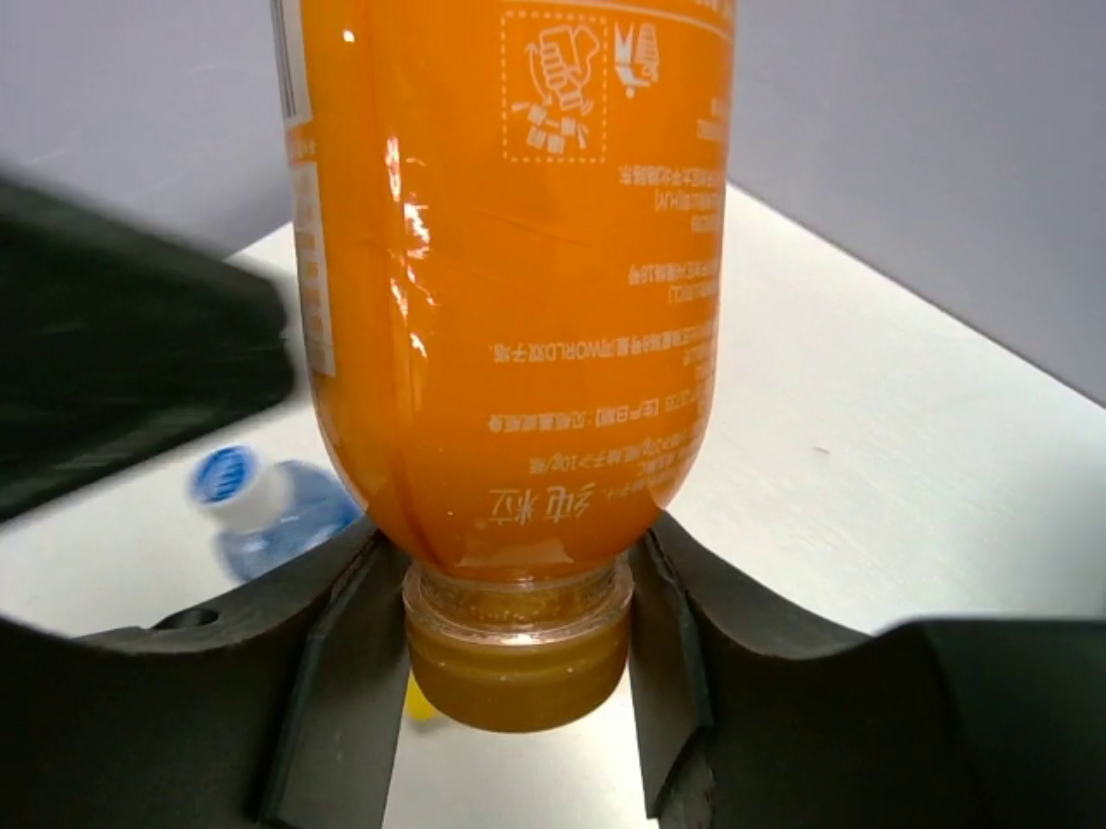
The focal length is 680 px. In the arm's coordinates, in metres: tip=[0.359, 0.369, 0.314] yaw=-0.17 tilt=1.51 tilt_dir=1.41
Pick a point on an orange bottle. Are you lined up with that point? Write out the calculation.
Orange bottle: pixel (519, 311)
Where the gripper would land if lowered straight down: (524, 500)
Offset right in the picture ~ 0.009 m
Offset up in the picture ~ -0.015 m (as if seen from straight overhead; perspective puts the point's pixel above the landing spot)
Picture right, in the arm's axes = (cos(yaw), sin(yaw)) = (cos(-0.17), sin(-0.17)) = (0.986, -0.169)
Picture up, in the arm's axes = (-sin(yaw), cos(yaw)) = (0.169, 0.986)
Move = offset right * picture right + offset up * picture up = 0.009 * (0.986, -0.169) + (-0.015) * (0.169, 0.986) = (0.006, -0.016) m
New position = tip + move = (0.359, 0.369) + (0.006, -0.016) = (0.365, 0.353) m
Distance to move = sqrt(0.006**2 + (-0.016)**2) = 0.017 m
Lined up (within 0.02 m)? 0.017 < 0.02, so yes
